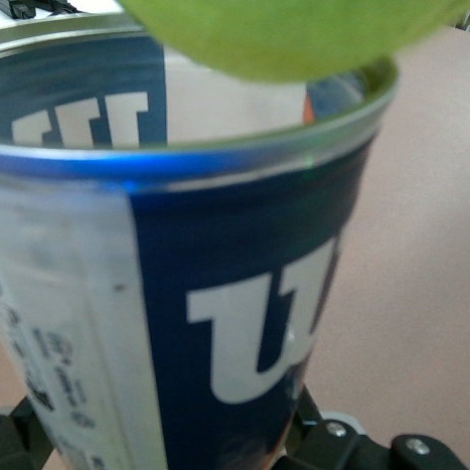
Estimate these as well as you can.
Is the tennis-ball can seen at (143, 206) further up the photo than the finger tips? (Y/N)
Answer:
Y
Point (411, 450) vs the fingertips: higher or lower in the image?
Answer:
lower
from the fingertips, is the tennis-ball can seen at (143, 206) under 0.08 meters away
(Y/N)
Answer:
N
